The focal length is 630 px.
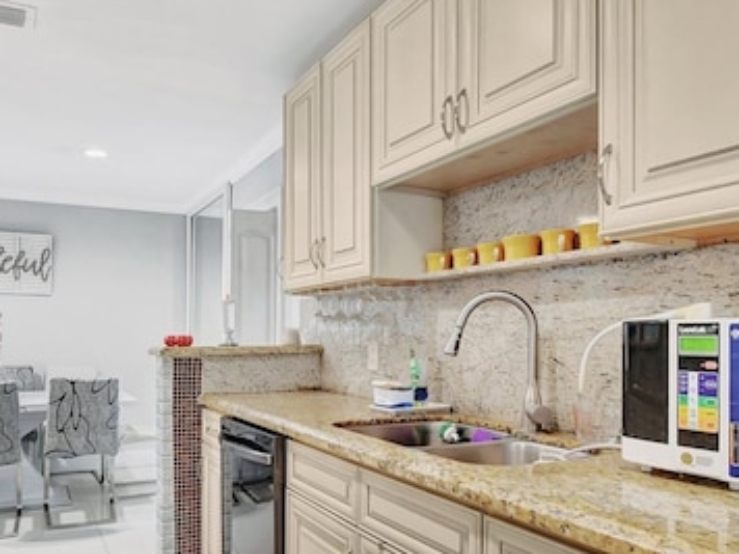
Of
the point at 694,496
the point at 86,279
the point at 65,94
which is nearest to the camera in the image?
the point at 694,496

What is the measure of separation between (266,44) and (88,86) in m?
1.09

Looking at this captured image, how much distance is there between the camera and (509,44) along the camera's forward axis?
5.74ft

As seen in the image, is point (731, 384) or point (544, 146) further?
point (544, 146)

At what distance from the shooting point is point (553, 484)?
117cm

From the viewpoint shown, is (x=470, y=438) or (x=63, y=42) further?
(x=63, y=42)

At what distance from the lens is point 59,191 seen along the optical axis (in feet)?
18.4

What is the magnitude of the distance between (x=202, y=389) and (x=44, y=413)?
1.90 m

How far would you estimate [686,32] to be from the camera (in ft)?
4.26

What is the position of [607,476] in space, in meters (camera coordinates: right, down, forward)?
(0.47, 0.40, 1.26)

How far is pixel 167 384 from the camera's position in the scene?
9.27 feet

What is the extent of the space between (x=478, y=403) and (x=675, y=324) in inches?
41.2

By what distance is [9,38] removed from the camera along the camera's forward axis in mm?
2740

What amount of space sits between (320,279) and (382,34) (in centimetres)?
95

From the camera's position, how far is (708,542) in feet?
2.81

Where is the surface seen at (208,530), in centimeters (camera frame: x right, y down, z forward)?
(-73, 114, 268)

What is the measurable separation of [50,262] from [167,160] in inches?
74.0

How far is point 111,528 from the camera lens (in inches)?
144

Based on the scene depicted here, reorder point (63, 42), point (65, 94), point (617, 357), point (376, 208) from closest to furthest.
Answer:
point (617, 357)
point (376, 208)
point (63, 42)
point (65, 94)

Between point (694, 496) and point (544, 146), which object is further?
point (544, 146)

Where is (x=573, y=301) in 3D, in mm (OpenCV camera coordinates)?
(593, 81, 1887)

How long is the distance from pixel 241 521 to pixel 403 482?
43.5 inches

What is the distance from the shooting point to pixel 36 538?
3445 millimetres
